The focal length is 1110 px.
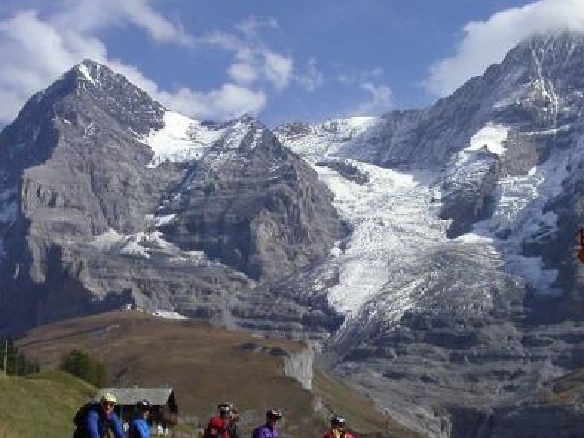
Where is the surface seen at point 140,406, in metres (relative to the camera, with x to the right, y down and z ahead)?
(-2.96, 3.66, 21.81)

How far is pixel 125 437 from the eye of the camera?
21.2m

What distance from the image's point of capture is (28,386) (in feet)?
170

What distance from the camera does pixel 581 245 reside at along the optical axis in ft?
48.0

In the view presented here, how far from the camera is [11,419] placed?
38.0 meters

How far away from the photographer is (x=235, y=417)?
22.6 metres

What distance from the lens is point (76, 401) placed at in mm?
56616

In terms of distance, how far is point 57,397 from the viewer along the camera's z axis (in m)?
53.2

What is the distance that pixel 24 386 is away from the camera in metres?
50.7

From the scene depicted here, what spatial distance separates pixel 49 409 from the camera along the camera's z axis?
47.0 metres
